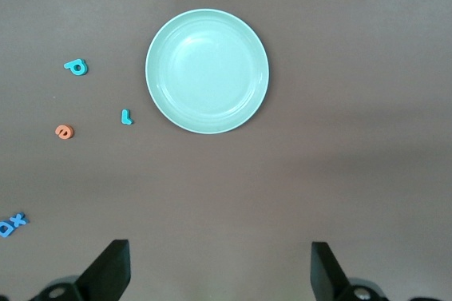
**What is the depth gap between the gripper fingertips and the blue plate near x=207, y=63, along the approach direction only?
A. 17 cm B. 80 cm C. 37 cm D. 8 cm**
C

**Quick one: lateral offset from the jaws to the blue plate near x=207, y=63?
A. right 5 cm B. left 5 cm**
B

**In the picture from the camera on the wrist, what's the up/down difference between the blue plate near x=207, y=63 and the gripper's direction line?
A. down 14 cm B. up 14 cm**
B

